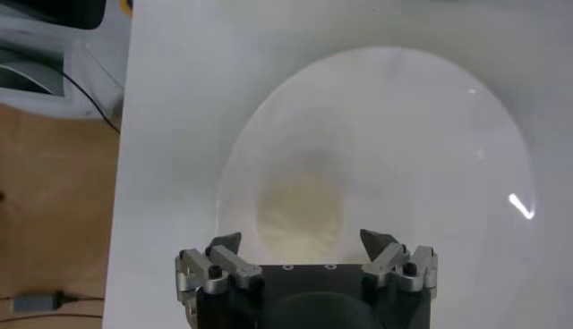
Prompt: Report the depth value at the baozi at (x=300, y=215). Measure in millimeters. Just the number.
Response: 284

Prompt: Say the depth of the plate at (x=403, y=134). Measure in millimeters. Just the number.
Response: 289

Prompt: How much distance separates the camera from the spot at (x=506, y=85) in millimeters? Just the number.
Response: 304

Prompt: How much distance lies between the plate at (x=403, y=134) and the baozi at (x=300, y=215), point to point in millimeters? Just the number.
Response: 128

Prompt: Give me the depth of the spot at (x=551, y=113). Measure in millimeters. Just the number.
Response: 314

